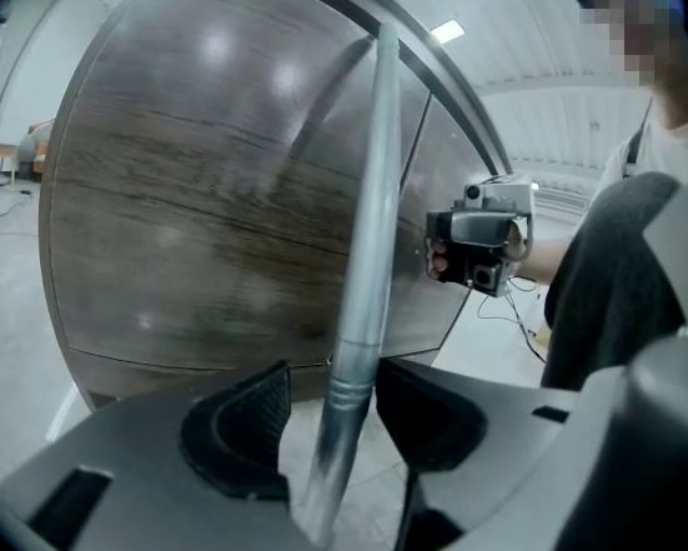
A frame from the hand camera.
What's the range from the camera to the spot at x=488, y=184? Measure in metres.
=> 0.189 m
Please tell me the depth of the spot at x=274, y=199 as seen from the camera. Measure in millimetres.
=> 167 mm
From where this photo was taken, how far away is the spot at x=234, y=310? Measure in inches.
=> 7.5 in
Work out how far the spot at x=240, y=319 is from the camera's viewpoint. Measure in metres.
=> 0.199 m
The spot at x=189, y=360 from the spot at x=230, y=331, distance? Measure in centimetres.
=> 7.1 cm
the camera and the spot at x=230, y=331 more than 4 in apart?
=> yes
